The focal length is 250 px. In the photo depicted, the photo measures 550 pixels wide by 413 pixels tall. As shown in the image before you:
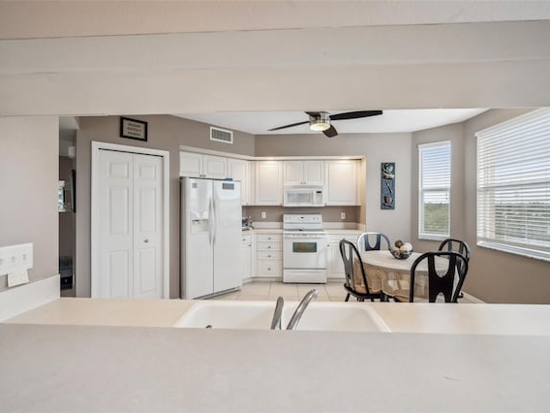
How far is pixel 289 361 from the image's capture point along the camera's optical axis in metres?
0.40

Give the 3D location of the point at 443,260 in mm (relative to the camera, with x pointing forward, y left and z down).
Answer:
(2548, -1720, 546)

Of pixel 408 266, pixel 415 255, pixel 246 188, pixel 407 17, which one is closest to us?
pixel 407 17

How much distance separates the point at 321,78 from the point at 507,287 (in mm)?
3581

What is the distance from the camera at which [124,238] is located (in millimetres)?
3034

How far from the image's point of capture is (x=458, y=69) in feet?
1.83

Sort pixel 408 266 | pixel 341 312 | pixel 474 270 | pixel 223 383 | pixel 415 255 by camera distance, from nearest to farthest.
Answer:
pixel 223 383 → pixel 341 312 → pixel 408 266 → pixel 415 255 → pixel 474 270

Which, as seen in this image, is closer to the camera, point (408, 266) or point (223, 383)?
point (223, 383)

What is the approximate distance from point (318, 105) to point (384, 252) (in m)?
2.73

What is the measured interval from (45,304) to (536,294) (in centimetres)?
383

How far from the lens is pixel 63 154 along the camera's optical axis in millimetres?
3938

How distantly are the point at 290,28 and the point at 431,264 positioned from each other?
2.09 metres

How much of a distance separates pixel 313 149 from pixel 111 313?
4064 mm

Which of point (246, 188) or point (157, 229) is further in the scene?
point (246, 188)

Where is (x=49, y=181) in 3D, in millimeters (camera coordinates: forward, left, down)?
(1070, 957, -105)

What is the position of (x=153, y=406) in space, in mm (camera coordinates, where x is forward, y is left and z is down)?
(309, 149, 245)

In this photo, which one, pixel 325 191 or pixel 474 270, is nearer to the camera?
pixel 474 270

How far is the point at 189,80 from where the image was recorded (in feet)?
1.99

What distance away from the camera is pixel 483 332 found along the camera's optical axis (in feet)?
2.89

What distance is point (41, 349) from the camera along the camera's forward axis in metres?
0.43

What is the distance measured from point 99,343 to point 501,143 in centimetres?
409

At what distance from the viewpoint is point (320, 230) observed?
4.61 metres

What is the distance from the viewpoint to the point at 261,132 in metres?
4.42
